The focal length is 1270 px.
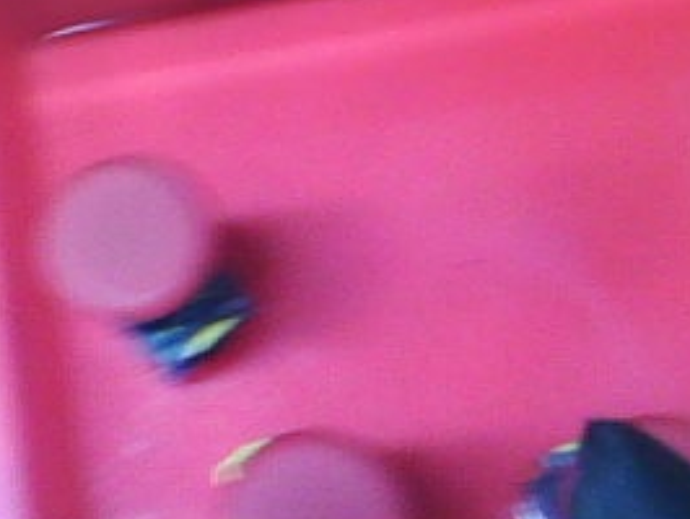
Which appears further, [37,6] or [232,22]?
[232,22]

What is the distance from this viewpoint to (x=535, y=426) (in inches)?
13.41

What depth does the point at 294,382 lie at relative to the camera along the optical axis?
343mm

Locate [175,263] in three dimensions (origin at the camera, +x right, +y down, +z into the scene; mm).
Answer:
(-37, 1, 273)

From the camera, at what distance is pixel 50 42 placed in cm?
36.6

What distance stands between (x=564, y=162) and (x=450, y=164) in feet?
0.101

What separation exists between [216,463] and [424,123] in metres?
0.112

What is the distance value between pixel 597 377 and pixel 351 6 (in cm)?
12.5

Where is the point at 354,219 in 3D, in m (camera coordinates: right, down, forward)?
(0.002, -0.011, 0.356)

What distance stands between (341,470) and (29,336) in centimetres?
10.5

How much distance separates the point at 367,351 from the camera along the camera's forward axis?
346 mm

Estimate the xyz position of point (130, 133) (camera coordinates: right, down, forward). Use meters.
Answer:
(-0.062, -0.037, 0.364)

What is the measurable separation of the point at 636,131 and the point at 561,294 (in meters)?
0.052

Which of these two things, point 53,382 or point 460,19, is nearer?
point 53,382

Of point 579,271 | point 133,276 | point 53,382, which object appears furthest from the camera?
point 579,271

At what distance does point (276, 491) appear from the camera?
259mm

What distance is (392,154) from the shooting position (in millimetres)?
362

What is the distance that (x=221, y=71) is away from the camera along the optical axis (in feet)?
1.209

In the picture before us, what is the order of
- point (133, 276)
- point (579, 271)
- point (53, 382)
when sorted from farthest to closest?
point (579, 271) > point (53, 382) > point (133, 276)

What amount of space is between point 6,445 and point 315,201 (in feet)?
0.359

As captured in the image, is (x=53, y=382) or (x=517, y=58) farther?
(x=517, y=58)

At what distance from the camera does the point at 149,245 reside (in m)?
0.274

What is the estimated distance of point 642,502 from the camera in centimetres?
10.4
